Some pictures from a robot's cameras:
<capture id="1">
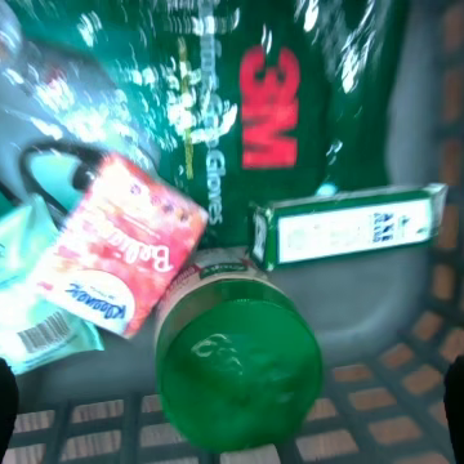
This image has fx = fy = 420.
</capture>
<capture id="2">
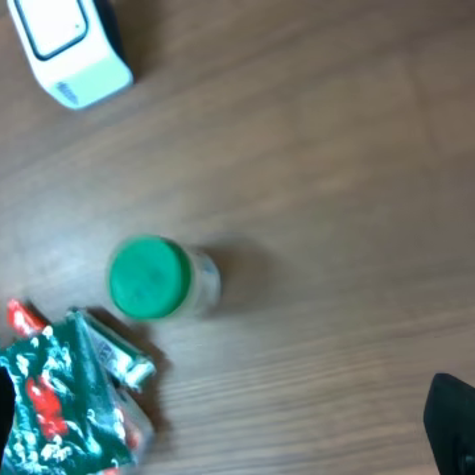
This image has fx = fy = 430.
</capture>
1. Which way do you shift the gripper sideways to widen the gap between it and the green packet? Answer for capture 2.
right
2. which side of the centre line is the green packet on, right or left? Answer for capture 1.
right
